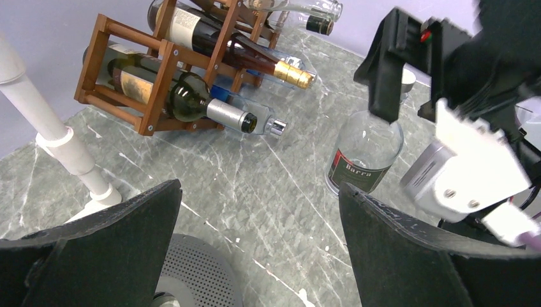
Question: Suppose a robot labels objects in order along a horizontal pass, and the silver cap @ column 279, row 125 gets an earlier label than the dark grey perforated disc. Did it start at the left or right?
Answer: Right.

Question: To bring the silver cap @ column 279, row 125 toward the dark grey perforated disc, should the gripper drag it leftward in the image?
Answer: Yes.

Question: If the photo is cropped starting at the upper edge, would the dark grey perforated disc be removed before the silver cap @ column 279, row 125?
Answer: No.

